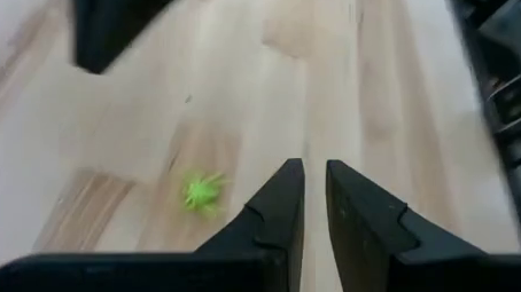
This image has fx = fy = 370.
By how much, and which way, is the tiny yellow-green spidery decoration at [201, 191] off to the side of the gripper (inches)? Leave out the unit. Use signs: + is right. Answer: -2.3
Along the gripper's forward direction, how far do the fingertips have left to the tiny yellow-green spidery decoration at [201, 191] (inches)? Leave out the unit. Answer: 3.6
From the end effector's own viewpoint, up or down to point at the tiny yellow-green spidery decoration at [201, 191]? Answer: down
